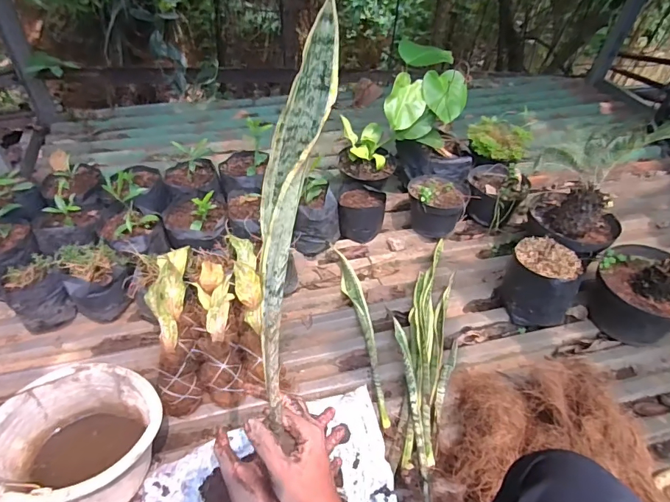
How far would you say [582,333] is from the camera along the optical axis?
3.388ft

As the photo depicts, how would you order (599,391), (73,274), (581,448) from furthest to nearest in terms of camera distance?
(73,274), (599,391), (581,448)

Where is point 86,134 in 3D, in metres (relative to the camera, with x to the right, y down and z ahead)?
(-0.886, -0.416, 1.564)

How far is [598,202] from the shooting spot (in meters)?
1.025

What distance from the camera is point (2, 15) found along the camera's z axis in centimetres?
142.2

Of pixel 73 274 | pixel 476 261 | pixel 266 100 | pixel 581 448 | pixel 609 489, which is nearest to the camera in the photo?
pixel 609 489

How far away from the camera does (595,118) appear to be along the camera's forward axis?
67.97 inches

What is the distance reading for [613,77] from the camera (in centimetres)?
189.4

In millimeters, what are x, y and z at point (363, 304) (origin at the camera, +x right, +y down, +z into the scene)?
(68, 129, 1056)

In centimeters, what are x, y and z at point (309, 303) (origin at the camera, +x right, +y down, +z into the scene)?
(-6.2, 12.9, 107.8)

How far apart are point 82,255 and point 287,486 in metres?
0.781

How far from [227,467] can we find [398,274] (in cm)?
74.6

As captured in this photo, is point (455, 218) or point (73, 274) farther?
point (455, 218)

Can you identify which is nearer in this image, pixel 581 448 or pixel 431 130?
pixel 581 448

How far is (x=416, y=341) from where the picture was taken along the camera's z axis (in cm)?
97.5

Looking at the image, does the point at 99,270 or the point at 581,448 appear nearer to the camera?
the point at 581,448

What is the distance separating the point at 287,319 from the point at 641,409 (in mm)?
776

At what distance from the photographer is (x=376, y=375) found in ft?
3.049

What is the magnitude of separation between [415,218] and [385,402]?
1.731 ft

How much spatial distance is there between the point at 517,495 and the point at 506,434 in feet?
1.242

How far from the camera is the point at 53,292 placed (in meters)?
0.964

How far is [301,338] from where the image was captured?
3.321 ft

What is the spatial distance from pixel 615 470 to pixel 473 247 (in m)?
0.634
